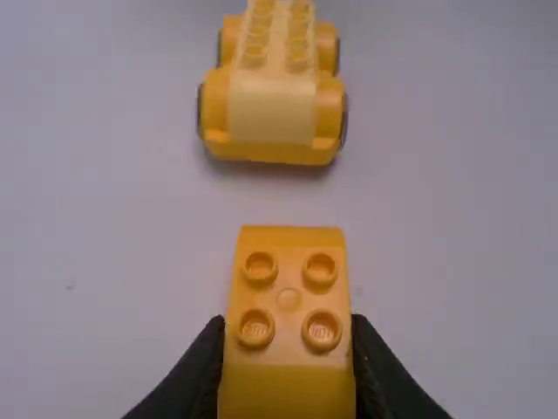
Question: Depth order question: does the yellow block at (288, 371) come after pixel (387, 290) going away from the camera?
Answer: nope

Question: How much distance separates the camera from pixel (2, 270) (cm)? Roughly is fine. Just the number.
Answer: 11

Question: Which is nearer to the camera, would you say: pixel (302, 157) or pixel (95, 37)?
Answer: pixel (302, 157)

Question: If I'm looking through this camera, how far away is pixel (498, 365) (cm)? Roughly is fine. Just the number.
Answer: 11

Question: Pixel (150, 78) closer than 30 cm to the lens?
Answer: yep

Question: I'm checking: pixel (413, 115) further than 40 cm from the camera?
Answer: nope

